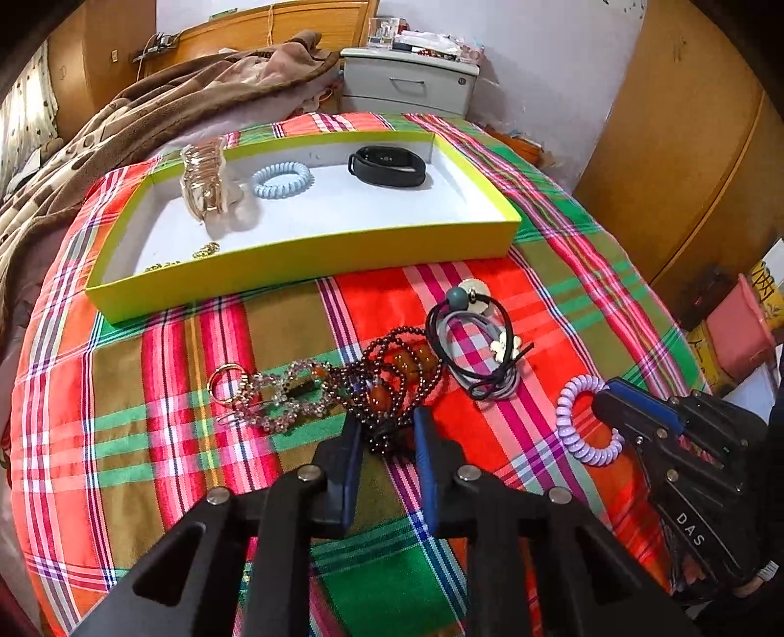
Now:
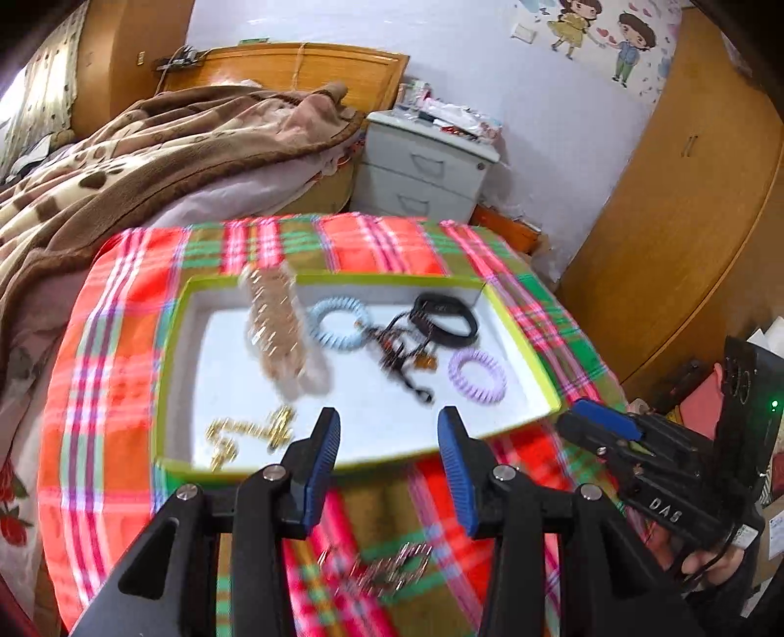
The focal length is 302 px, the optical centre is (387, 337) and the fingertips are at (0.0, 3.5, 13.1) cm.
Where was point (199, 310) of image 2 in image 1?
[157, 199]
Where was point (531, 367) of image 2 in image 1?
[483, 189]
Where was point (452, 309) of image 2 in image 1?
[399, 160]
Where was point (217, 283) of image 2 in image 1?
[172, 175]
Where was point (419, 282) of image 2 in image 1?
[361, 138]
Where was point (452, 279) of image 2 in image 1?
[395, 132]
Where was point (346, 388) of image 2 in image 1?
[274, 220]
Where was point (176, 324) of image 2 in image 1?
[132, 206]
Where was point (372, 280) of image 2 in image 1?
[313, 141]
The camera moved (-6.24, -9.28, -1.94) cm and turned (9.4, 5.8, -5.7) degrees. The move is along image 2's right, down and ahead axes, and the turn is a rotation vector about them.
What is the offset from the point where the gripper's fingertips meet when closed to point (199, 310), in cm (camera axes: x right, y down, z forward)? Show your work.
Same point in image 1: (157, 199)
Lens distortion: too large to triangulate
Depth ≈ 21.4 cm
Right of the camera ≈ -15.6 cm
Down from the camera ≈ -2.2 cm
From the fingertips = (right, down, depth) - fingertips = (-15.6, -2.2, 21.4) - (0.0, 3.5, 13.1) = (-15.6, -5.7, 8.3) cm
Between the fingers? no
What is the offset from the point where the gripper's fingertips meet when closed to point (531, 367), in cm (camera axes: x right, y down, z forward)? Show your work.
Same point in image 1: (483, 189)
Lens distortion: too large to triangulate
Depth ≈ 23.8 cm
Right of the camera ≈ 12.4 cm
Down from the camera ≈ 2.6 cm
From the fingertips = (right, down, depth) - fingertips = (12.4, 2.6, 23.8) - (0.0, 3.5, 13.1) = (12.4, -0.9, 10.7) cm
Between the fingers? no
